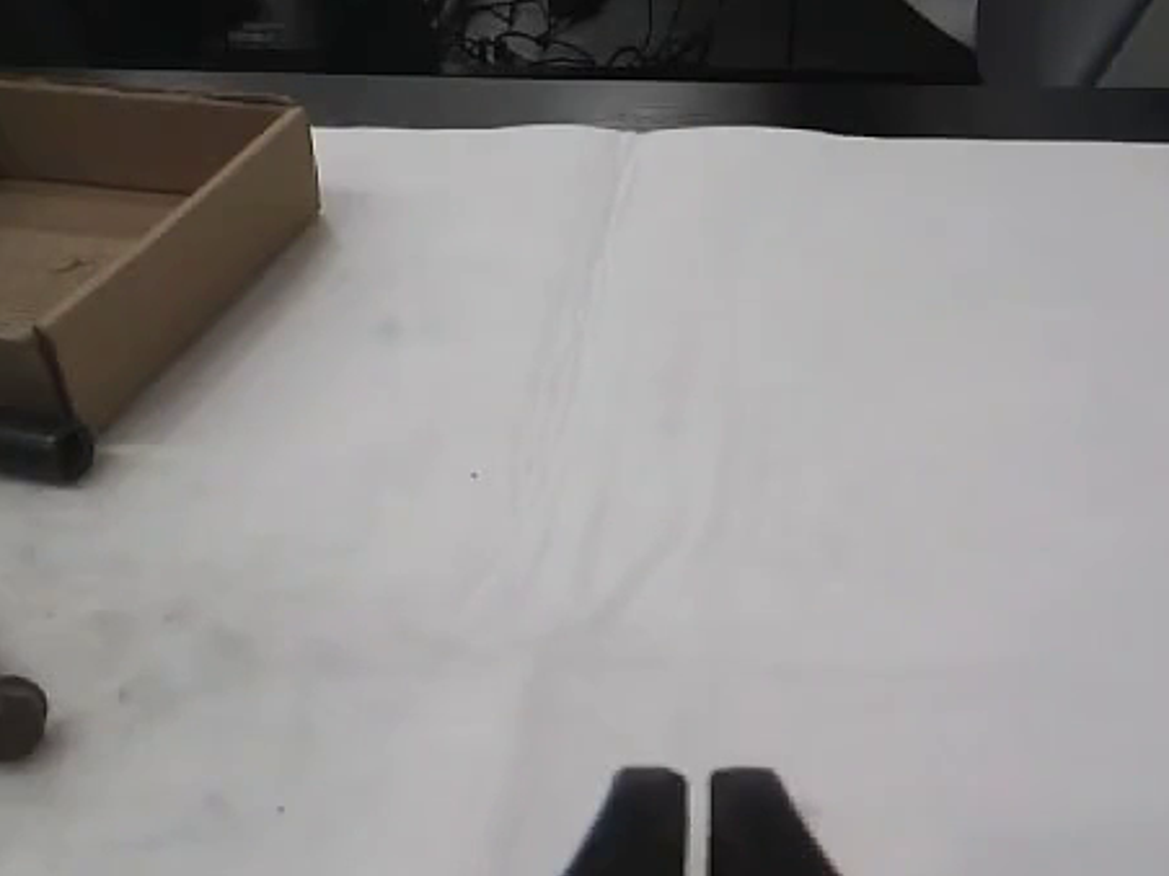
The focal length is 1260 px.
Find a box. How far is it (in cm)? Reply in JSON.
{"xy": [184, 220], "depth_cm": 39.9}
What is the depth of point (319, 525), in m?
0.344
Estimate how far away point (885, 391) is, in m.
0.392
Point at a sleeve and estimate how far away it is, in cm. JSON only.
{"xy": [16, 443], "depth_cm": 35.2}
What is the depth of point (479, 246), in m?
0.459
